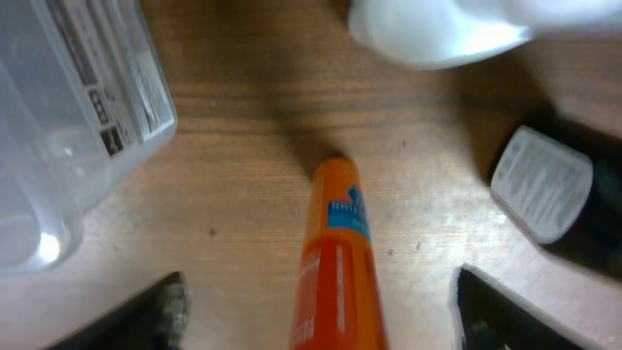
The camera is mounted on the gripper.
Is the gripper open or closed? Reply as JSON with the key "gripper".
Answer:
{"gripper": "open"}
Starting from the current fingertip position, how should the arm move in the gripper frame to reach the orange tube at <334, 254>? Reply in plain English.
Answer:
The move is 0.9 cm right, 0.6 cm up and 0.9 cm forward.
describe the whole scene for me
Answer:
A wrist camera looks down at a wooden surface with several objects on it, including a clear plastic container, a slim bottle-like item, a glossy white object and a black object with a pale top. Two blurry dark fingertips show at the bottom edge. The picture is fairly soft and low in detail.
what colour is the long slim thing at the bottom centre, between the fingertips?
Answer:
orange, with a blue patch
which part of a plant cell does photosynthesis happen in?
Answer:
the chloroplast
